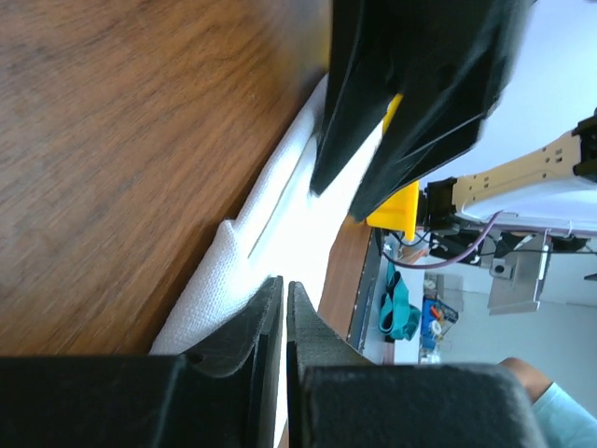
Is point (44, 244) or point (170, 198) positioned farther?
point (170, 198)

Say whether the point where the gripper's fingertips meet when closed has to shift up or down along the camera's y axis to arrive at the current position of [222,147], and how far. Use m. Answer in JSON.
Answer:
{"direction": "up", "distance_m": 0.052}

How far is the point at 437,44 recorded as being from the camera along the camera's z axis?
137mm

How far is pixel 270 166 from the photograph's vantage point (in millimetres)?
154

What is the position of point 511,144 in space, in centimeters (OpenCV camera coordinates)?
(48.1, -19.2, 83.8)

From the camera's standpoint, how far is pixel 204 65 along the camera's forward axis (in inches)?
4.35

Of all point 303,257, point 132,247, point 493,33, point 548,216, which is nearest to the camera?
point 132,247

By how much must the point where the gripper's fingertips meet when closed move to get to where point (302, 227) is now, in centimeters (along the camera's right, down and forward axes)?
(0.7, -2.4, 3.2)

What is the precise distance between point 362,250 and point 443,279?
120.72 inches

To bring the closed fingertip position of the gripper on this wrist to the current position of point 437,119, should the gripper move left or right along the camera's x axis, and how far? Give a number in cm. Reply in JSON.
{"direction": "right", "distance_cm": 7.0}

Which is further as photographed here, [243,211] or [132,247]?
[243,211]

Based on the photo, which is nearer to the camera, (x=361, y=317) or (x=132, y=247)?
(x=132, y=247)

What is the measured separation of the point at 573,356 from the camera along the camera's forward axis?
2.972m

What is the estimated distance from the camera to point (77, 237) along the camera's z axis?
0.075 m

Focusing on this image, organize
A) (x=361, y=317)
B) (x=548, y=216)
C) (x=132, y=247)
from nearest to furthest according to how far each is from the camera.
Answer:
(x=132, y=247) < (x=361, y=317) < (x=548, y=216)

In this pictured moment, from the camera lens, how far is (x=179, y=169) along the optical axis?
0.342 ft

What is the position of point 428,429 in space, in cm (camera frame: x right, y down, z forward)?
(1.0, 1.7, 3.0)

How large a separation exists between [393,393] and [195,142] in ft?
0.318

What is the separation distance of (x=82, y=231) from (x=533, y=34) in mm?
837

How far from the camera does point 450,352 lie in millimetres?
2974

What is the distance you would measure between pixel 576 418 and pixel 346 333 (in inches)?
16.86

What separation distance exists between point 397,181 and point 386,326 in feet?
2.166

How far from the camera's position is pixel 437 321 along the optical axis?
9.630 feet

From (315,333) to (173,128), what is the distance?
67 millimetres

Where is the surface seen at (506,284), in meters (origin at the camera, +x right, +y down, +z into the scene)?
(0.625, 0.176, 1.114)

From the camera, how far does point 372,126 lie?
0.185 m

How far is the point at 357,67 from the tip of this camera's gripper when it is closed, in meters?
0.101
